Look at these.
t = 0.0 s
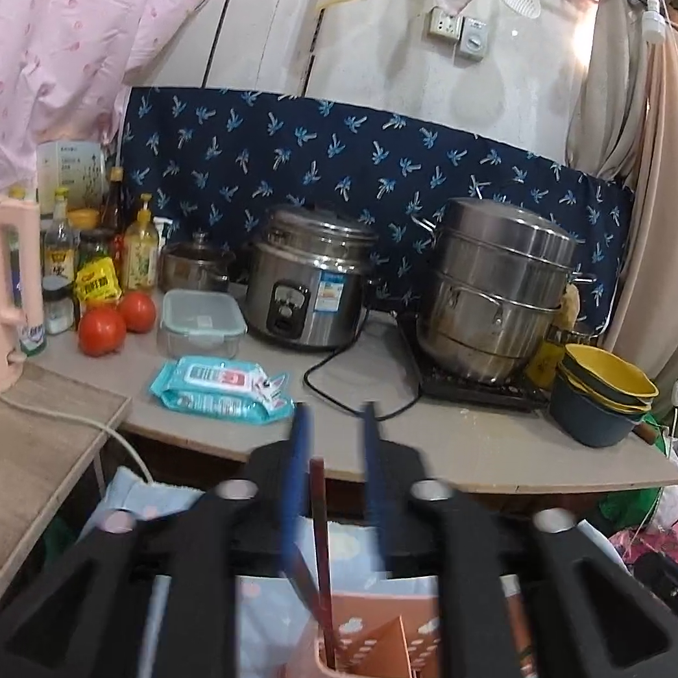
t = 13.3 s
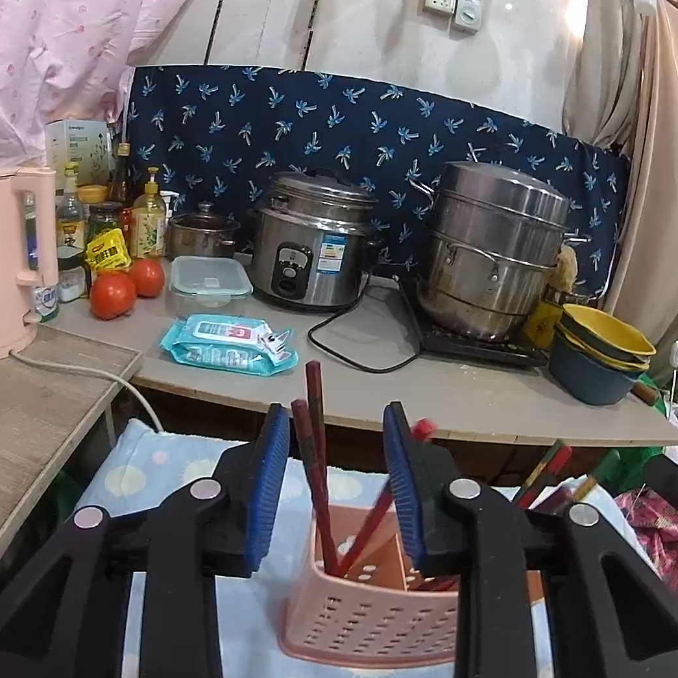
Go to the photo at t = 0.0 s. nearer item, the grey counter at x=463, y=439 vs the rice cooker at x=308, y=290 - the grey counter
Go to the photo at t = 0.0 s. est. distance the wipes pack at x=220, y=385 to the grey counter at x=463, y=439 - 15.4 inches
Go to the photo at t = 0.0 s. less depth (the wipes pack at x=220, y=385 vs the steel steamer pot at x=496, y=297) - the wipes pack
